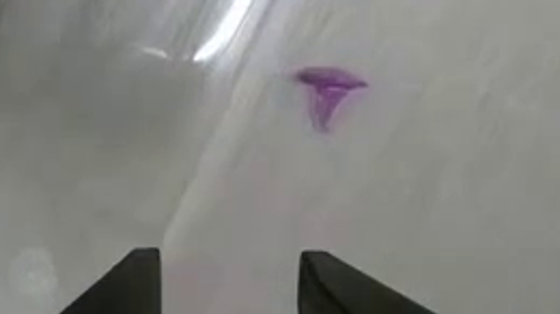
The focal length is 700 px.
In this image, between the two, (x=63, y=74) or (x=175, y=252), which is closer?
(x=63, y=74)

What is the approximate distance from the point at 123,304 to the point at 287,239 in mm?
177

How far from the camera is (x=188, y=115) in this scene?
23.8 centimetres

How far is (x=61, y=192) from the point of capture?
0.749 ft

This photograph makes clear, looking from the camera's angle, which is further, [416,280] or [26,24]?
[416,280]

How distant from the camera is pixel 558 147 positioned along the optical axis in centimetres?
28.7

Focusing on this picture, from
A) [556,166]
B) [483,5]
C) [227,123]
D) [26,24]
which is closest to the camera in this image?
[26,24]

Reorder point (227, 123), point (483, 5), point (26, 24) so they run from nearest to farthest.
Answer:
1. point (26, 24)
2. point (227, 123)
3. point (483, 5)

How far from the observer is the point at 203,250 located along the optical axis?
24.9 centimetres

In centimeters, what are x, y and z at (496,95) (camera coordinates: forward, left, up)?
(27.5, -7.9, 2.3)

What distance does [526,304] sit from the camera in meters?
0.30

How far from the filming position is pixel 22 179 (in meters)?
0.22

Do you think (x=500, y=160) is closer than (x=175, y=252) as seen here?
No

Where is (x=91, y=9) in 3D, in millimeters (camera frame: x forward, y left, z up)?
(221, 62, 48)

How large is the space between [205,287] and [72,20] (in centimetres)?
10.5

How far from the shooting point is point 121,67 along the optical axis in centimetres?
22.8

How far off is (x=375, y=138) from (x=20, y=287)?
137 millimetres

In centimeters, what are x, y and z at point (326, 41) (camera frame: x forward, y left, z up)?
(24.9, -1.5, 4.0)

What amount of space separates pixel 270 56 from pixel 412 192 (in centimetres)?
7.6

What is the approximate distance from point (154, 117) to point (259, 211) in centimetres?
5.2

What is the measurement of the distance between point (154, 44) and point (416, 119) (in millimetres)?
101

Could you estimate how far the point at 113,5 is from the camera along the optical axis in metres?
0.22

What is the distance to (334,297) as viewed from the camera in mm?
90
